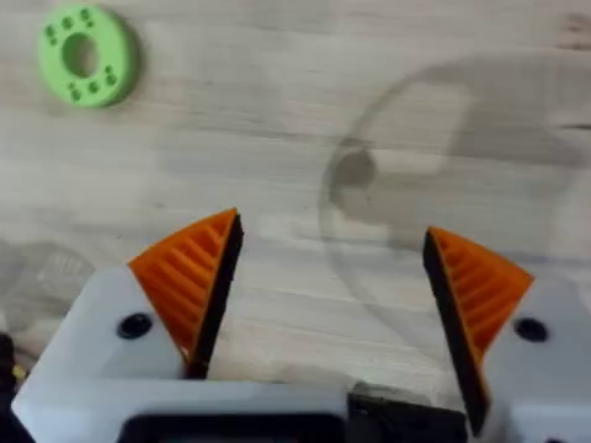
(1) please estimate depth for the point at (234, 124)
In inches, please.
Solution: about 16.1 in
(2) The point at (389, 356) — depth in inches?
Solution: about 16.9 in
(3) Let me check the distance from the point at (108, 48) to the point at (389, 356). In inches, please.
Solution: about 14.8 in
